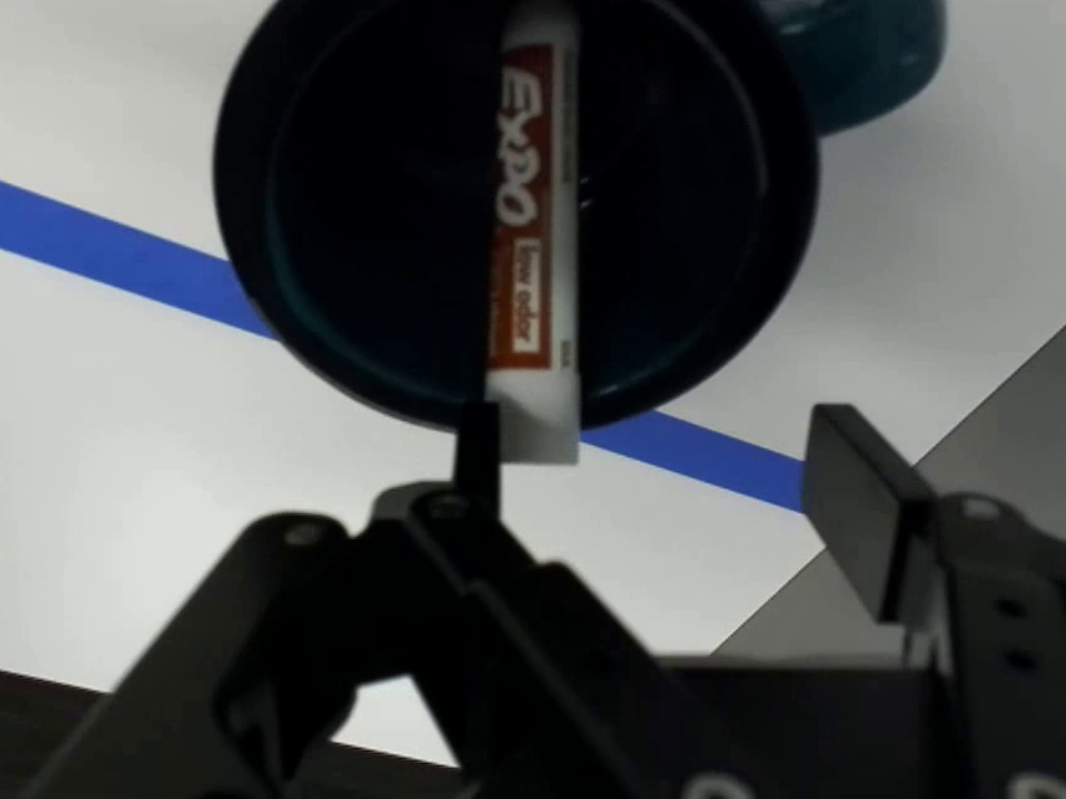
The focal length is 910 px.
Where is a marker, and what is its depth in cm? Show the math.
Location: (542, 204)
Opposite edges: (493, 230), (577, 230)
Apparent size = 577 - 493 = 84 px
Actual size ≈ 1.6 cm
Distance = focal length * actual size / apparent size = 910 * 1.6 / 84 = 17.3 cm
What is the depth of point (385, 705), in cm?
41.1
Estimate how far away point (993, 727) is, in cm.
7.6
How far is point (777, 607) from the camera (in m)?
0.365
